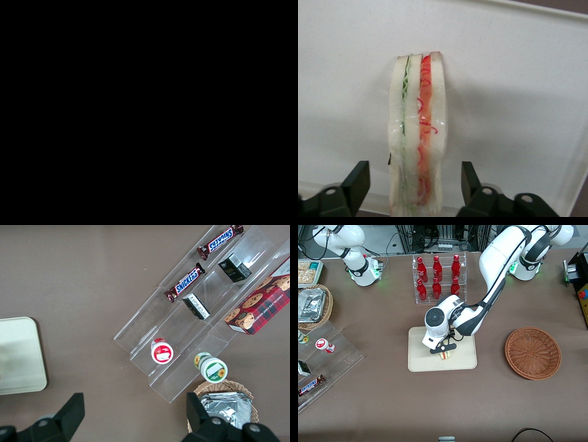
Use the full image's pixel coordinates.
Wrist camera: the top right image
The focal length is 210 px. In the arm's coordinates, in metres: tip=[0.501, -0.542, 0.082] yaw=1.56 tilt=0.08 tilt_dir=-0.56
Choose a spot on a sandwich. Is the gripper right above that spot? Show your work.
Sandwich: pixel (417, 131)
Spot straight below the gripper: (417, 165)
Offset right in the picture ≈ 0.001 m
Offset up in the picture ≈ 0.028 m
Picture right, in the arm's axes = (cos(yaw), sin(yaw)) = (cos(1.56), sin(1.56)) = (0.011, 1.000)
Picture up, in the arm's axes = (-sin(yaw), cos(yaw)) = (-1.000, 0.011)
Move = offset right × picture right + offset up × picture up = 0.001 × (0.011, 1.000) + 0.028 × (-1.000, 0.011) = (-0.028, 0.001) m
New position = tip + move = (0.501, -0.542) + (-0.028, 0.001) = (0.473, -0.541) m
Distance to move = √((-0.028)² + 0.001²) = 0.028 m
Lined up (within 0.02 m)? 0.028 ≥ 0.02, so no
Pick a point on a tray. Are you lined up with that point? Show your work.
Tray: pixel (515, 79)
Spot straight below the gripper: (417, 165)
Offset right in the picture ≈ 0.100 m
Offset up in the picture ≈ 0.061 m
Picture right, in the arm's axes = (cos(yaw), sin(yaw)) = (cos(1.56), sin(1.56)) = (0.011, 1.000)
Picture up, in the arm's axes = (-sin(yaw), cos(yaw)) = (-1.000, 0.011)
Move = offset right × picture right + offset up × picture up = 0.100 × (0.011, 1.000) + 0.061 × (-1.000, 0.011) = (-0.060, 0.101) m
New position = tip + move = (0.501, -0.542) + (-0.060, 0.101) = (0.441, -0.441) m
Distance to move = √((-0.060)² + 0.101²) = 0.117 m
Lined up (within 0.02 m)? 0.117 ≥ 0.02, so no
